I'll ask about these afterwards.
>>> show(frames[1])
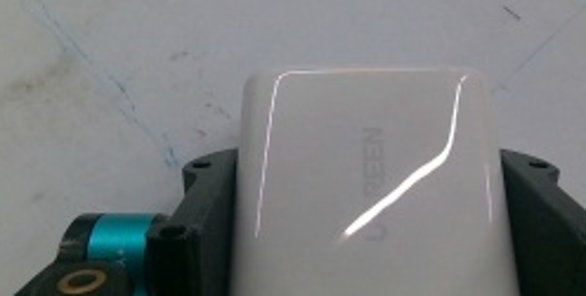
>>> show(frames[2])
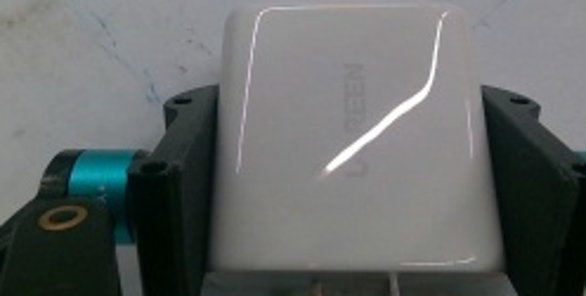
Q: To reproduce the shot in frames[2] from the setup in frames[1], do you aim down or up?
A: Down.
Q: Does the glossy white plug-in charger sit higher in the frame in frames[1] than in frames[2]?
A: No.
